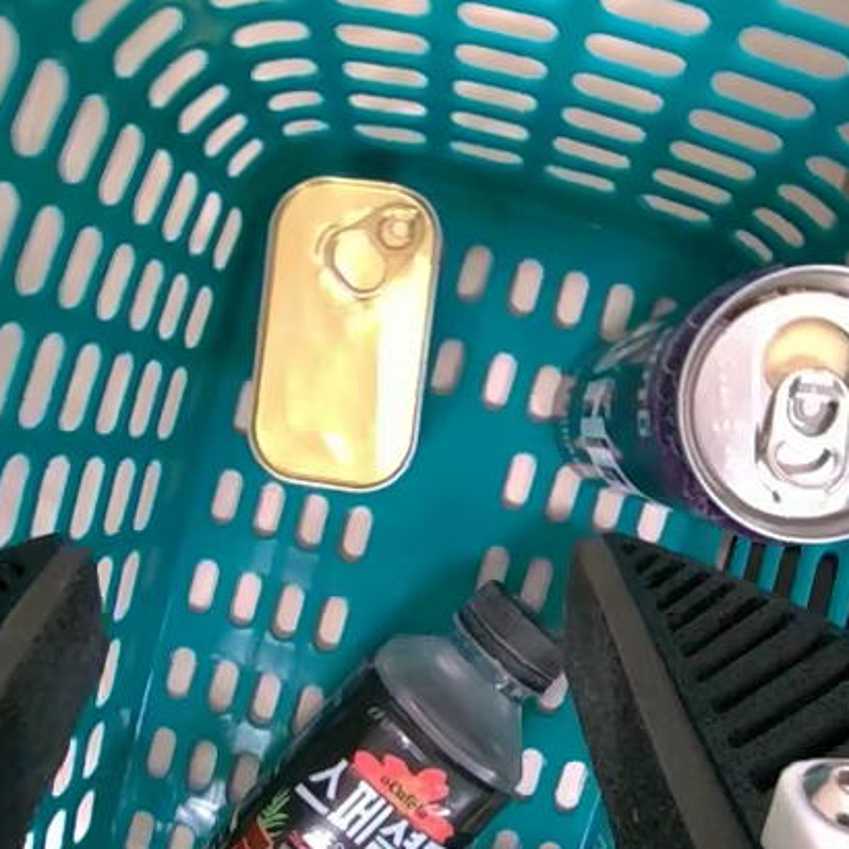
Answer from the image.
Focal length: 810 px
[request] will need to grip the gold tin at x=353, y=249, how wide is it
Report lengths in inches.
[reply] 2.1 in
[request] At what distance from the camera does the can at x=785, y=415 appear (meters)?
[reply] 0.161 m
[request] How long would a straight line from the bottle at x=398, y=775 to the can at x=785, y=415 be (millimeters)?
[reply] 160 mm
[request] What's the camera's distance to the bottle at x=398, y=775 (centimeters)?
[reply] 25.4 cm
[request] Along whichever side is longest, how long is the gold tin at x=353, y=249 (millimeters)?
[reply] 100 mm
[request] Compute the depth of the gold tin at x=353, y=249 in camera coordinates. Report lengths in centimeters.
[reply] 26.4 cm
